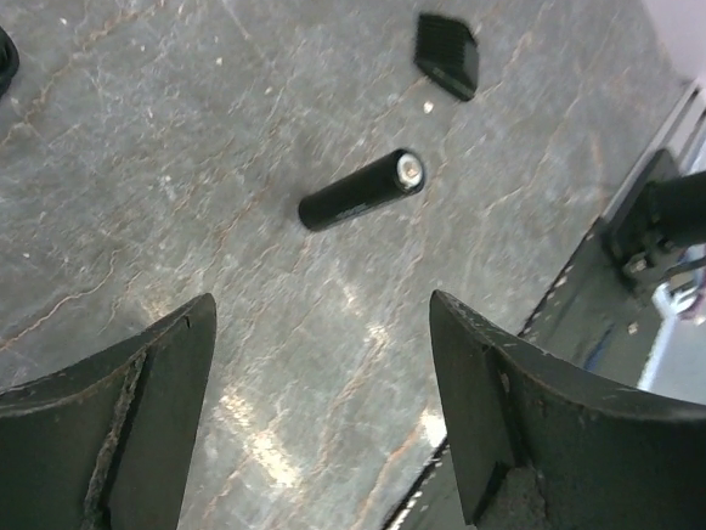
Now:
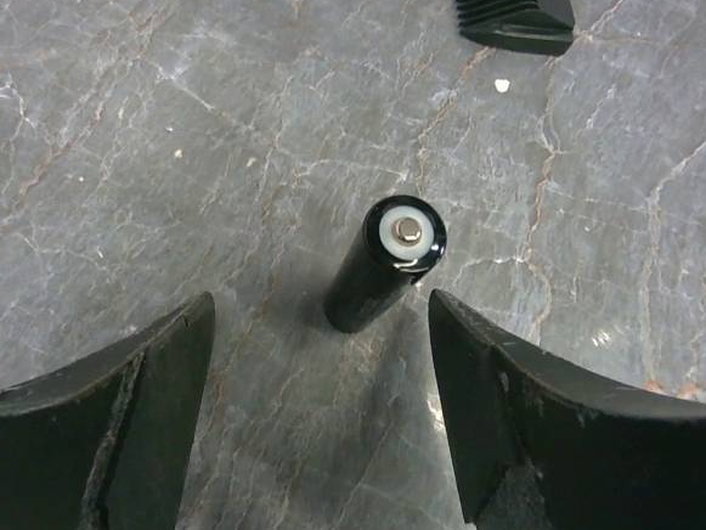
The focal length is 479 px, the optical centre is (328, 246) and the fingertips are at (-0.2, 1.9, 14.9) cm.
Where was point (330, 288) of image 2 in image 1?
[304, 199]
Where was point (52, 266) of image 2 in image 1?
[111, 109]
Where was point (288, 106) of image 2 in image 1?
[300, 60]
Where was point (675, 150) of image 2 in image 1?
[503, 187]
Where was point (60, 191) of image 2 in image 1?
[124, 50]
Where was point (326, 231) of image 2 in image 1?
[308, 159]
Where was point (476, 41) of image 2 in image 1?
[421, 70]
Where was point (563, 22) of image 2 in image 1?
[473, 83]
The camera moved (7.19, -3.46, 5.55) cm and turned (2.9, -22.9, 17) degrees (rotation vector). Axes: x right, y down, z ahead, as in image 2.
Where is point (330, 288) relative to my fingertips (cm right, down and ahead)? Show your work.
Match in image 1: (304, 199)
Lens distortion: small
Corrected for the turn = (304, 199) rotated by (-2.9, 22.9, -17) degrees = (489, 201)
Parallax in x = 489 - 330 = 159 px
Pixels from centre = 489 - 328 = 161 px
Depth = (focal length * move right - pixels from centre * move ahead) / parallax = (479 * 7.19 - 161 * 5.55) / 159 = (3444.01 - 893.55) / 159 = 2550.46 / 159 = 16.0 cm
Right of the camera = (x - centre x) * depth / focal length = (330 - 328) * 16.0 / 479 = 0.1 cm
Down from the camera = (y - centre y) * depth / focal length = (288 - 246) * 16.0 / 479 = 1.4 cm
Offset = (right, down, depth) - fingertips = (0.1, 1.4, 16.0) - (-0.2, 1.9, 14.9) = (0.3, -0.5, 1.1) cm
Would closing now pinch that exact spot? maybe
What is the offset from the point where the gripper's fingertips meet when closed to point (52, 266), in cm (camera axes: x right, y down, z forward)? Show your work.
Match in image 1: (111, 109)
Lens distortion: small
Corrected for the turn = (111, 109) rotated by (-2.9, 22.9, -17) degrees = (291, 182)
Parallax in x = 291 - 52 = 239 px
Pixels from centre = 291 - 328 = -37 px
Depth = (focal length * move right - pixels from centre * move ahead) / parallax = (479 * 7.19 - (-37) * 5.55) / 239 = (3444.01 - (-205.35)) / 239 = 3649.36 / 239 = 15.3 cm
Right of the camera = (x - centre x) * depth / focal length = (52 - 328) * 15.3 / 479 = -8.8 cm
Down from the camera = (y - centre y) * depth / focal length = (266 - 246) * 15.3 / 479 = 0.6 cm
Offset = (right, down, depth) - fingertips = (-8.8, 0.6, 15.3) - (-0.2, 1.9, 14.9) = (-8.6, -1.3, 0.4) cm
Would closing now pinch that exact spot? no
